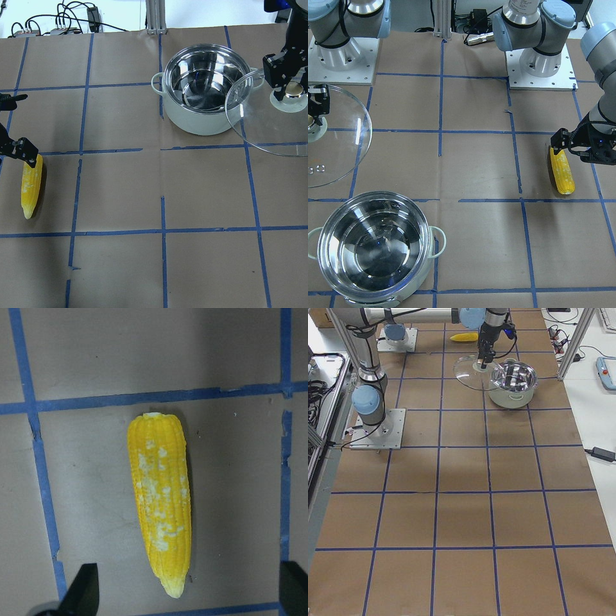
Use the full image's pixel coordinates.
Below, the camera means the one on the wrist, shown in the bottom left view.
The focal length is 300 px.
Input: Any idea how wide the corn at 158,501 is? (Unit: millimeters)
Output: 47 millimeters
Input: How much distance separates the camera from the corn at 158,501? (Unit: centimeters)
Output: 24.7 centimeters
